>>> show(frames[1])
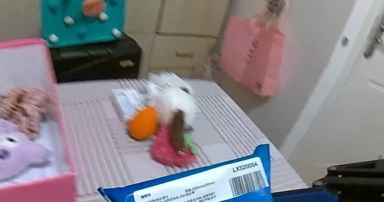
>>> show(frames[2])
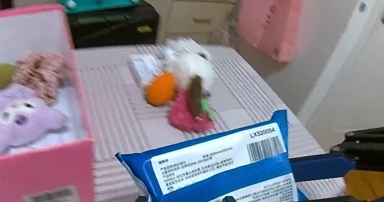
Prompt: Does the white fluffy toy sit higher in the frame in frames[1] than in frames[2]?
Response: no

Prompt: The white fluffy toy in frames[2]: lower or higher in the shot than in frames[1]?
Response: higher

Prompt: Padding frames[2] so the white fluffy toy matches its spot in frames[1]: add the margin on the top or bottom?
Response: top

